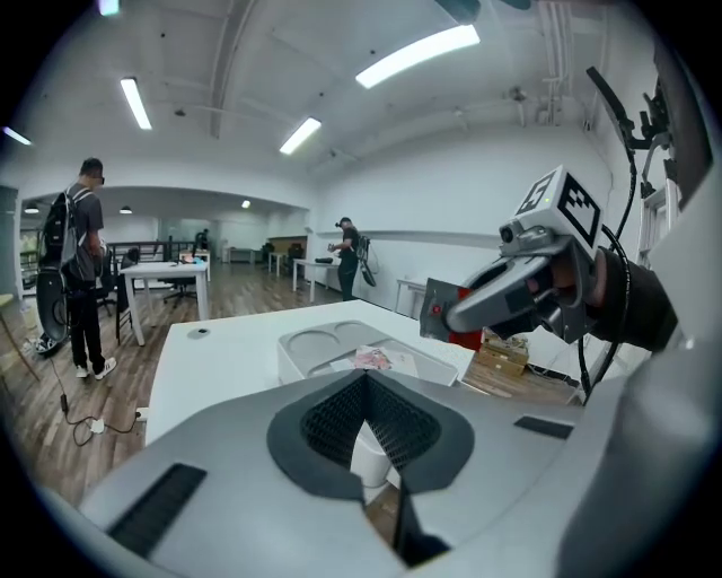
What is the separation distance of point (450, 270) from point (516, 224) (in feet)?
7.62

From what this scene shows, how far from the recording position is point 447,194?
2073 mm

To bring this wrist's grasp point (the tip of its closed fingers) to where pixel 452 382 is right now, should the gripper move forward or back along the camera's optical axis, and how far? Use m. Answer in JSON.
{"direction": "forward", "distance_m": 0.101}

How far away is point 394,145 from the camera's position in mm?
2528

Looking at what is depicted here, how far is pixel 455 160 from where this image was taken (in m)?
1.91

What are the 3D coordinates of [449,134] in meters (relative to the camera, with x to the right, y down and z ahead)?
(1.260, -2.232, 1.874)

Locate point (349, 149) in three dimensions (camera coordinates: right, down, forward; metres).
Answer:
(-0.301, -2.711, 2.865)

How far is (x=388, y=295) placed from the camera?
9.797ft

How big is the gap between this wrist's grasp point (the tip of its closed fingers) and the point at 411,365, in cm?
16.6

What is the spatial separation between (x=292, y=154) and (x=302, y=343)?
4445 millimetres

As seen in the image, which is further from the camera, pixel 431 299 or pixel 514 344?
pixel 514 344

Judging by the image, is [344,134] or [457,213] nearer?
[457,213]

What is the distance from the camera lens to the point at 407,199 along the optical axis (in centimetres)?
250.4

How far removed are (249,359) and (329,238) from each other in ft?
12.97

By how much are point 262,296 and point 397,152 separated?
11.897ft

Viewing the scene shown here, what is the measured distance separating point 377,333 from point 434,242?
7.671 feet

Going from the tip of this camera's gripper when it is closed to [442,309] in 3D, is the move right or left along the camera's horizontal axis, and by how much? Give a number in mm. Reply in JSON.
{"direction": "right", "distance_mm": 64}

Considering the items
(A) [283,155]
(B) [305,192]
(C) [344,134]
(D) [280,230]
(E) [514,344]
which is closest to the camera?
(E) [514,344]

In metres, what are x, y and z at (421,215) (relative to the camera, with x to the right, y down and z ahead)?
(0.854, -1.058, 2.381)

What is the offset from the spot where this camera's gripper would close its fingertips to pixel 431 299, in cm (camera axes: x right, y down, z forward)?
(5.4, -4.0, 4.1)

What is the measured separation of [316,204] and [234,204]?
2.97m

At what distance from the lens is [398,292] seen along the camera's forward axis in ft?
7.49

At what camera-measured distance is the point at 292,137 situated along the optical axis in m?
2.08

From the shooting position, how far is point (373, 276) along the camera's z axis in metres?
3.18

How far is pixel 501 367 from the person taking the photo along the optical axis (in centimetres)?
141.3

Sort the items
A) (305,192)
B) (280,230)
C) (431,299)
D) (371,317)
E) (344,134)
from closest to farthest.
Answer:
(431,299) < (371,317) < (344,134) < (305,192) < (280,230)

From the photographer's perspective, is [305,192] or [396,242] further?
[305,192]
